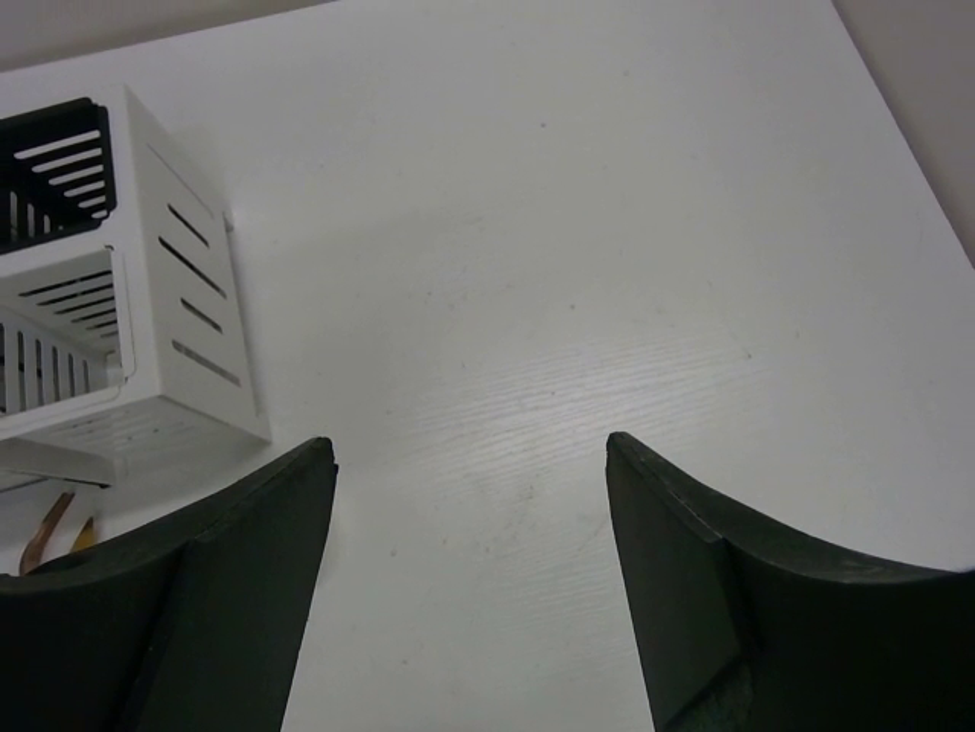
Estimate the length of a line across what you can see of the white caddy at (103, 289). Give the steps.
True size ~ 22.7 cm
Opposite edges: (68, 100), (137, 472)
Apparent size = sqrt((137 - 68)**2 + (472 - 100)**2) = 378 px
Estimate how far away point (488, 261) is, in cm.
43.6
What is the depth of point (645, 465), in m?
0.117
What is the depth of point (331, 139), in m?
0.470
